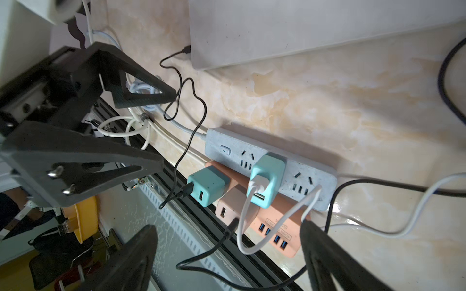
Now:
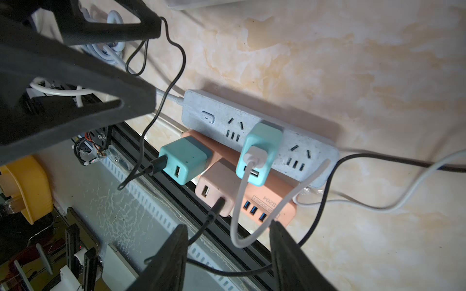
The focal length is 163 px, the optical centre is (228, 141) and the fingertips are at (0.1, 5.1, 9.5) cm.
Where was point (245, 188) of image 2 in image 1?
[257, 211]
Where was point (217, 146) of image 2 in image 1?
[233, 174]
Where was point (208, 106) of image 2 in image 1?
[225, 141]
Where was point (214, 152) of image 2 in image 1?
[231, 179]
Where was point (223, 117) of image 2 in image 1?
[237, 150]
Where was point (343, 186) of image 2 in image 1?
[350, 210]
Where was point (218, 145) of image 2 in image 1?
[234, 173]
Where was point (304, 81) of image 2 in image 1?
[303, 118]
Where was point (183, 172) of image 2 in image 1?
[205, 196]
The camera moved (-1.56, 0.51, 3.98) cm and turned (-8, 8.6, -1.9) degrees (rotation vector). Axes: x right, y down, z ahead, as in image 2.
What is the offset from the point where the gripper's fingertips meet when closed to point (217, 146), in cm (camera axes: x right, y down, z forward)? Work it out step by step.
Match in image 1: (233, 174)
Lens distortion: small
Without the rotation = (233, 174) rotated by (8, -8.6, 1.9) degrees = (208, 151)
Shift in x = 208 - 217 = -9 px, too small to triangulate
Depth by eye: about 20.6 cm
Right of the camera = (x - centre x) * depth / focal length = (217 - 228) * 20.6 / 163 = -1.4 cm
Down from the camera = (y - centre y) * depth / focal length = (146 - 141) * 20.6 / 163 = 0.6 cm
Offset = (right, down, depth) - fingertips = (-1.4, 0.6, 20.6) - (0.1, 5.1, 9.5) = (-1.5, -4.5, 11.1) cm
If I closed now, would that point be between the fingertips? no
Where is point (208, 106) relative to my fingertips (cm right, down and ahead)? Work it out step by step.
Match in image 1: (225, 141)
Lens distortion: small, but non-square pixels can throw off triangulation
Depth by eye: about 19.0 cm
Right of the camera: about -2.3 cm
Down from the camera: about -3.8 cm
Offset = (right, down, depth) - fingertips = (-2.3, -3.8, 19.0) - (0.1, 5.1, 9.5) = (-2.4, -8.9, 9.5) cm
If I closed now, would that point be between the fingertips? no
